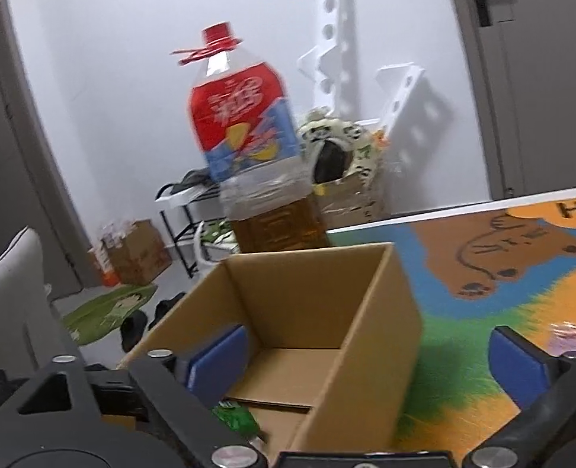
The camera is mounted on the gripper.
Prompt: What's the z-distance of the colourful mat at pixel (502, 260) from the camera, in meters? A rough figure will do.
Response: approximately 0.40 m

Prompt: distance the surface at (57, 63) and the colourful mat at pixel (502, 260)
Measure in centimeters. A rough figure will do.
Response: approximately 274 cm

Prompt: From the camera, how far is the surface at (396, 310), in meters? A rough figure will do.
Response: approximately 0.27 m

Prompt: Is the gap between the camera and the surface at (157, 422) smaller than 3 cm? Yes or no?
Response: no

